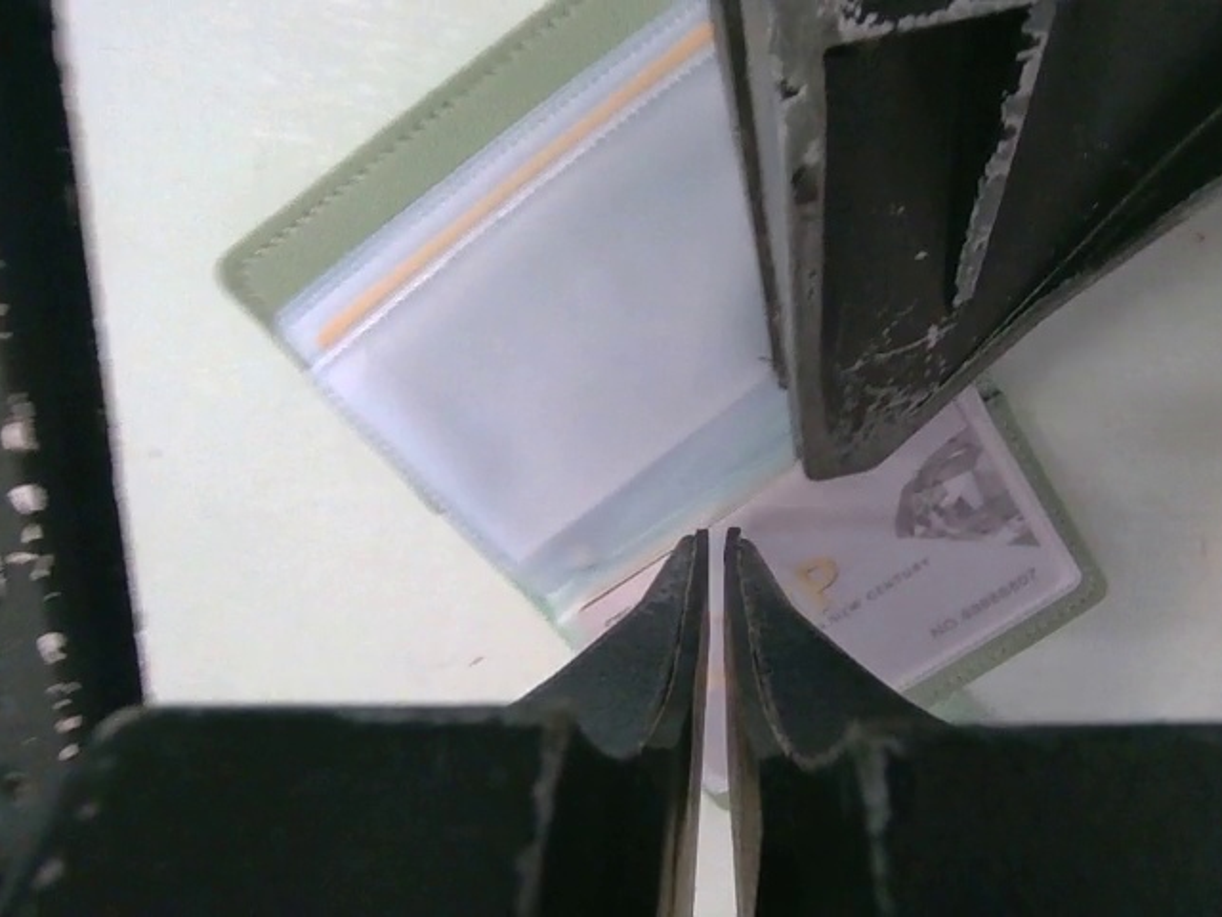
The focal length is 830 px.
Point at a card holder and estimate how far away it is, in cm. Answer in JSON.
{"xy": [527, 333], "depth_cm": 15.0}
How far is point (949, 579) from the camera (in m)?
0.169
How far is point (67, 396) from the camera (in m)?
0.151
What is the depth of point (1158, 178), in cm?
10.1
